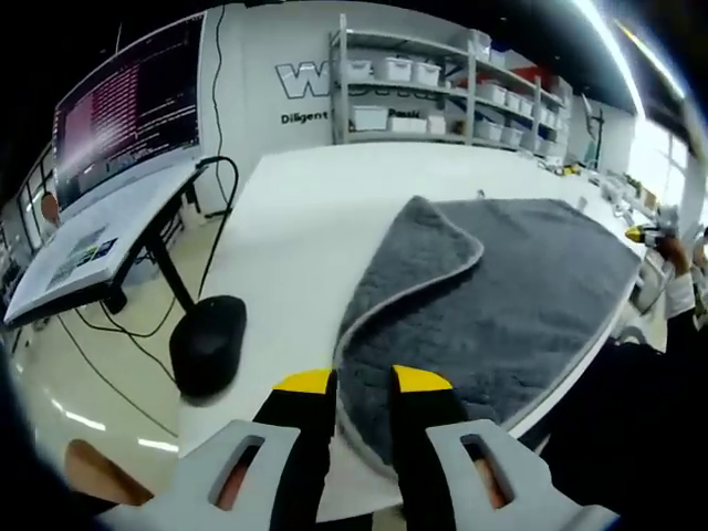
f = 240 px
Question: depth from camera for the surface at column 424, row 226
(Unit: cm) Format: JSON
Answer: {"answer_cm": 29.7}

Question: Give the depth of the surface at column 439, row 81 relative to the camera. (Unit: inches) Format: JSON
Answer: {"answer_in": 90.8}

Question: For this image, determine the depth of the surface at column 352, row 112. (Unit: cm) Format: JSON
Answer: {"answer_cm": 211.9}

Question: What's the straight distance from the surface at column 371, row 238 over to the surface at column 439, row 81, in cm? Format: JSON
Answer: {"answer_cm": 332.9}

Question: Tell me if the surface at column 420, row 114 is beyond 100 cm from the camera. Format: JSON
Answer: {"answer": true}

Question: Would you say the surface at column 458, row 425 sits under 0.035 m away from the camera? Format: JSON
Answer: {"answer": false}

